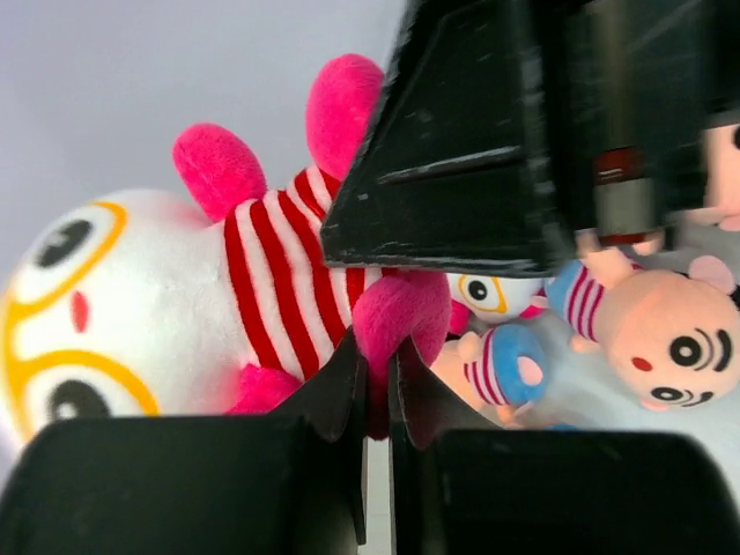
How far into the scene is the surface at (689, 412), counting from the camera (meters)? Somewhere near 0.39 meters.
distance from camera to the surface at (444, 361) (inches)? That's 18 inches.
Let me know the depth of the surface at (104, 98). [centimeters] Roughly 45 centimeters.
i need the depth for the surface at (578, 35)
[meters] 0.08 meters from the camera.
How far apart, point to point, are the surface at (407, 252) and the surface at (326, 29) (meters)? I'd say 0.57 meters.
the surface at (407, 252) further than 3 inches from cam Yes.
